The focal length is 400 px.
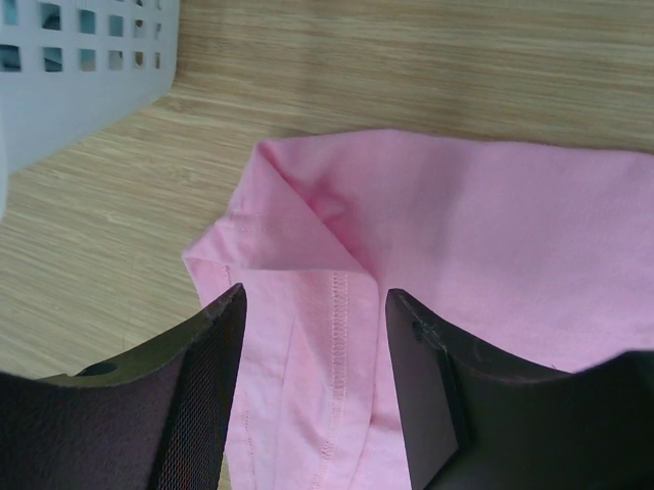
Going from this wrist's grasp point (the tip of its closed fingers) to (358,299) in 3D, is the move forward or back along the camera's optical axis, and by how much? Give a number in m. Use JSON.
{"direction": "forward", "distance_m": 0.036}

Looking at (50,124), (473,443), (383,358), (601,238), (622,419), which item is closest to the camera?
(622,419)

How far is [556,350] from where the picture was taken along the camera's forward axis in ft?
0.526

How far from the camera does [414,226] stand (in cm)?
16.5

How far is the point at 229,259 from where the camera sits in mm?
193

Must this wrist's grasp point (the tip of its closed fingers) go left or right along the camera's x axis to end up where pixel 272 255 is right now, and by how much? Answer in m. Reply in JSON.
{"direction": "left", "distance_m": 0.022}

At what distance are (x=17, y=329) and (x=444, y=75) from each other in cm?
36.0

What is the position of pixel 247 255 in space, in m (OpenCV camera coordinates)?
(-0.038, 0.004, 0.189)

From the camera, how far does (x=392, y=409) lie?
20.1cm

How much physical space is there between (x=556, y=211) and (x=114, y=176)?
21.5 cm

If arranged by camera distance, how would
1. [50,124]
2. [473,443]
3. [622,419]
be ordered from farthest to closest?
[50,124] → [473,443] → [622,419]

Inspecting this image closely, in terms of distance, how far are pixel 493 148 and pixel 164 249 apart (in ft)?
0.574

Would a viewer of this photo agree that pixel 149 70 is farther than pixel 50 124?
Yes

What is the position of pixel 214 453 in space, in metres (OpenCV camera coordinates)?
(-0.030, 0.054, 0.103)

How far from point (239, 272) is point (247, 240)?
22mm

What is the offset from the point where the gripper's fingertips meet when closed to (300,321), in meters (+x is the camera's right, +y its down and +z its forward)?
(-0.010, 0.018, 0.050)

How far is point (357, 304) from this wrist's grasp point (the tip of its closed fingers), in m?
0.041

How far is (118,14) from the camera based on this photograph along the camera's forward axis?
128 millimetres

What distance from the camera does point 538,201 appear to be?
0.145 metres

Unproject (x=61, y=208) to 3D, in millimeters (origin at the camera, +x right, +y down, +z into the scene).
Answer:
(-165, -24, 246)

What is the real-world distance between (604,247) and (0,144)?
186 mm

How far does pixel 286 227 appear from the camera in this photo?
17.9cm

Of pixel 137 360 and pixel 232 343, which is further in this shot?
pixel 232 343

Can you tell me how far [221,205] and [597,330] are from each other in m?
0.171

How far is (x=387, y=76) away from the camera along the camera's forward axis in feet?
0.491

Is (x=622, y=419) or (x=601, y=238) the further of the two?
(x=601, y=238)

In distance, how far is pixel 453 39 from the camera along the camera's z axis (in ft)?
0.452
